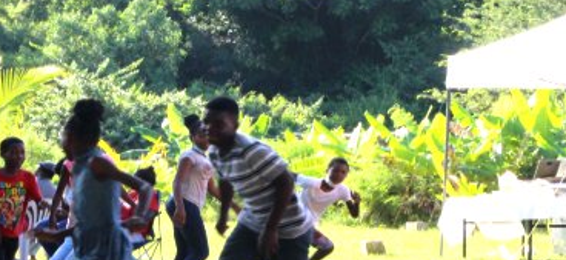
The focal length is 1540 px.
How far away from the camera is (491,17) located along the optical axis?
45.8 meters

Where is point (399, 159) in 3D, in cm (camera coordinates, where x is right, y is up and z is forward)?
(173, -44, 2325)

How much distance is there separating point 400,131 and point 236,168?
1705cm

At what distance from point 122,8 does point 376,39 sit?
983 centimetres

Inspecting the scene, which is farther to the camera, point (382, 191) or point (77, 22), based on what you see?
point (77, 22)

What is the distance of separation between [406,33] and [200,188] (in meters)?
43.4

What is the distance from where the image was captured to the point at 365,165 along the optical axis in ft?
78.2

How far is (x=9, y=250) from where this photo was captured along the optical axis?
36.5 ft

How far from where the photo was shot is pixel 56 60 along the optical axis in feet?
159

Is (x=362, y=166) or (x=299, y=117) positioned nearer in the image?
(x=362, y=166)

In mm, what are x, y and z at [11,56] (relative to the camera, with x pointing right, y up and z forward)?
(-8733, 2387, 49205)

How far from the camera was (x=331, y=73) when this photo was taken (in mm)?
57870

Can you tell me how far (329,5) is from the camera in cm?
5426

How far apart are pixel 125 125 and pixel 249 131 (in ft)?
36.8

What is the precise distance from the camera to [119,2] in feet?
190

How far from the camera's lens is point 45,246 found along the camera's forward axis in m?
13.5

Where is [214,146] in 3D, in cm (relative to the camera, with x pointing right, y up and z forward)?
(-36, -9, 814)

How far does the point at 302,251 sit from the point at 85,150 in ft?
5.69

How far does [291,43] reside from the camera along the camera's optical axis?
2249 inches

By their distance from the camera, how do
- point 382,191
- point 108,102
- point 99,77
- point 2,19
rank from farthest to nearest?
point 2,19 > point 99,77 > point 108,102 > point 382,191

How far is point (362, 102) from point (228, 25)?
763 centimetres

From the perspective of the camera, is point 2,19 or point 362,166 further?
point 2,19

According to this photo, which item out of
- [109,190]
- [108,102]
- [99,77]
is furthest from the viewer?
[99,77]
